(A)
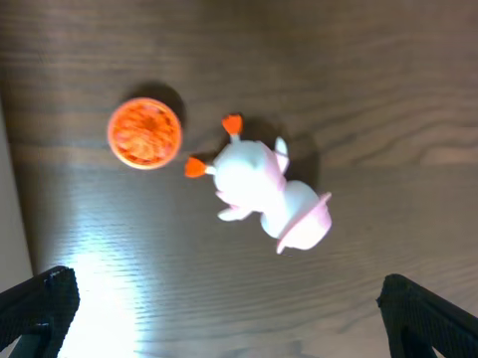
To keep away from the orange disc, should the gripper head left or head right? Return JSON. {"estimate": "right"}
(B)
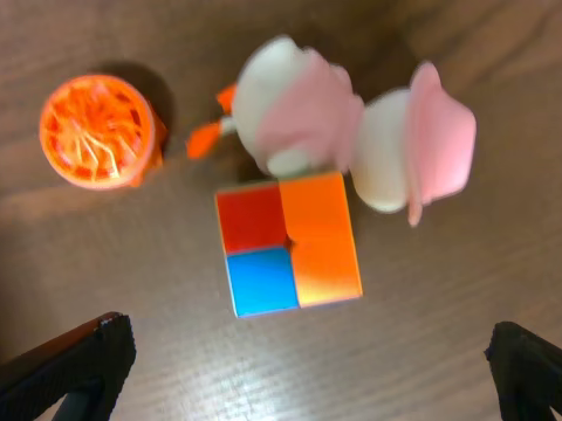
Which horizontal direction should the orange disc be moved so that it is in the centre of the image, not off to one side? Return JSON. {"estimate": "right"}
